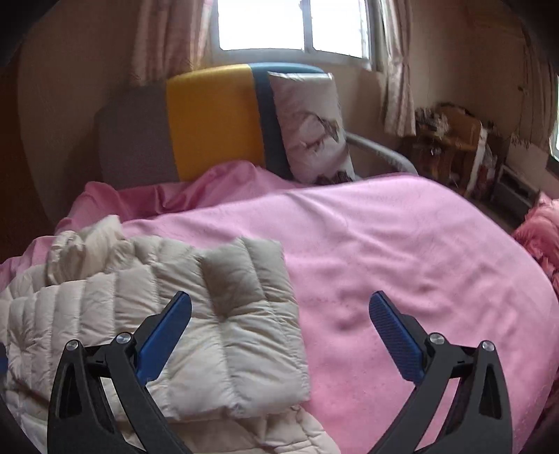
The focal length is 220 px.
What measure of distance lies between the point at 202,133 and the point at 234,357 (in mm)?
822

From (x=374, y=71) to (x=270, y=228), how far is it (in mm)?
1461

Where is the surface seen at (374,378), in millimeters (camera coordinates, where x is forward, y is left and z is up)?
(144, -83, -128)

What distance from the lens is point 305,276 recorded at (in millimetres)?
239

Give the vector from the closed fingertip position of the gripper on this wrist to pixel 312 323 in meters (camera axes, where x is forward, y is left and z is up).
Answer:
(0.066, -0.031, -0.052)

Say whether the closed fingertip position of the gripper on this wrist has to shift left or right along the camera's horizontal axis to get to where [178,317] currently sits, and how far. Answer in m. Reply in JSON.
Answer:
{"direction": "left", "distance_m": 0.050}

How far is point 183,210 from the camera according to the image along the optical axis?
707mm

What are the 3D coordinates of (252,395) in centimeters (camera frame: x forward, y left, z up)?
(11.1, 1.7, -10.7)

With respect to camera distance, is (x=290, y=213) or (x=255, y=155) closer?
(x=290, y=213)

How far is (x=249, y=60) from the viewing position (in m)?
0.878

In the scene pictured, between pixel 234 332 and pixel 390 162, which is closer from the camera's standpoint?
pixel 234 332

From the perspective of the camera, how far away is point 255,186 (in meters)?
0.720

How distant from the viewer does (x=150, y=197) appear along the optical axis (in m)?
0.721

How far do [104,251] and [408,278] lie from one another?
37.9 centimetres

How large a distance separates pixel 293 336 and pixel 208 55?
121.3cm

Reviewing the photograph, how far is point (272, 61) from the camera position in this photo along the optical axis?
0.912m

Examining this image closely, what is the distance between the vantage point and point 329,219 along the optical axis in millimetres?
313

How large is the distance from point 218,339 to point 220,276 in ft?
0.194

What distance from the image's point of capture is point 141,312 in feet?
0.516

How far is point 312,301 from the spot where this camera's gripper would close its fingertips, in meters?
0.097

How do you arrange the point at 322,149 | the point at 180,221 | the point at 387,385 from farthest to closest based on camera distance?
the point at 322,149 > the point at 180,221 > the point at 387,385

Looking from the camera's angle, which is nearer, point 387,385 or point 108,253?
point 387,385

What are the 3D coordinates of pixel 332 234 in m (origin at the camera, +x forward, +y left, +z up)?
(0.288, -0.072, -0.002)

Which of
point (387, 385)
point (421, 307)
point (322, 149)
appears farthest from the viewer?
point (322, 149)

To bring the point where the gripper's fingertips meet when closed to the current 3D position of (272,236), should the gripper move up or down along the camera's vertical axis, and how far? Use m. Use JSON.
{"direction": "up", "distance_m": 0.033}

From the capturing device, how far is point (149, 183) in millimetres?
749

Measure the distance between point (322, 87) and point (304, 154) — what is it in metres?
0.311
